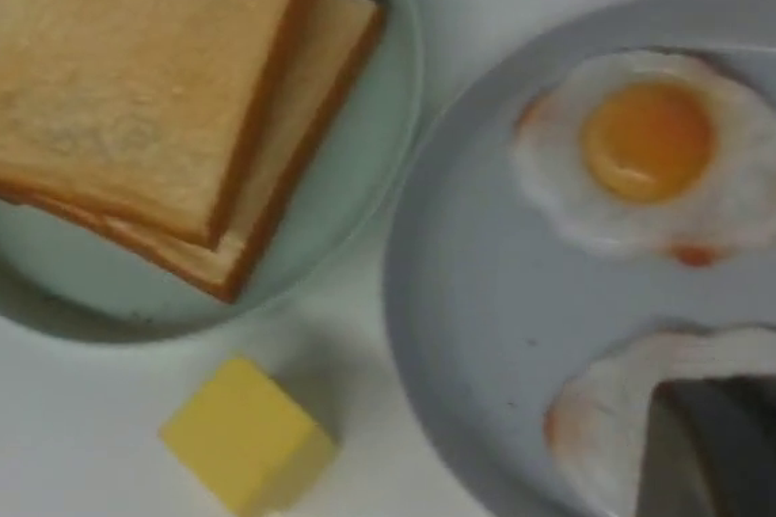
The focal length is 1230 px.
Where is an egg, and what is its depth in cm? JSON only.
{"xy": [665, 168], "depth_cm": 37.2}
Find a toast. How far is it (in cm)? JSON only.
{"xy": [103, 103], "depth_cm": 40.0}
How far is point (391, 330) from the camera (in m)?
0.37
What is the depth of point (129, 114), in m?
0.40
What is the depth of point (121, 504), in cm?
38.8
